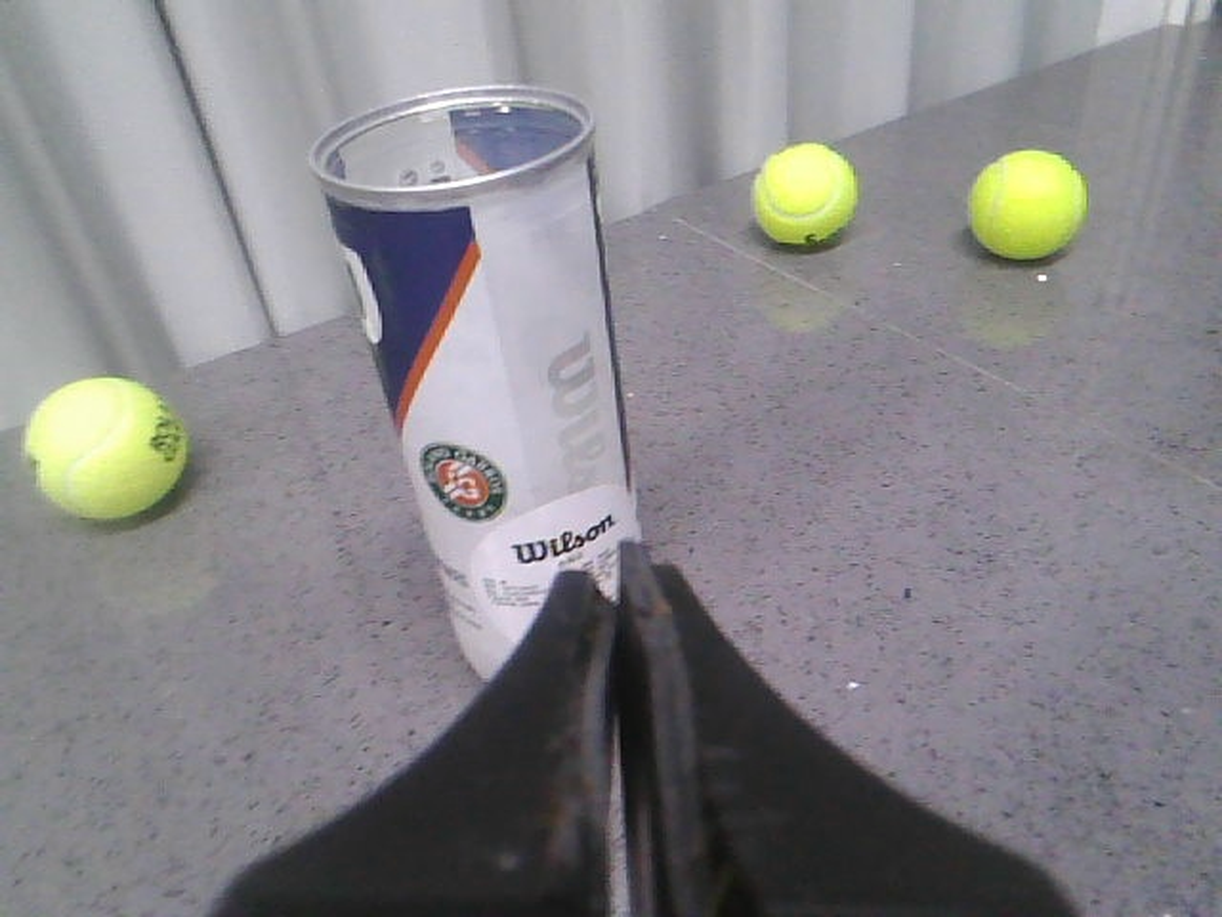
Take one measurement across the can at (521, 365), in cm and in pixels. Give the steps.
True span ≈ 6.8 cm
Edges: (389, 406), (614, 337)
Apparent span = √((614 - 389)² + (406 - 337)²) = 235 px
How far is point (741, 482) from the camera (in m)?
0.441
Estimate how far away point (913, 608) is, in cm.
36.9
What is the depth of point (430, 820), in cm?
6.5
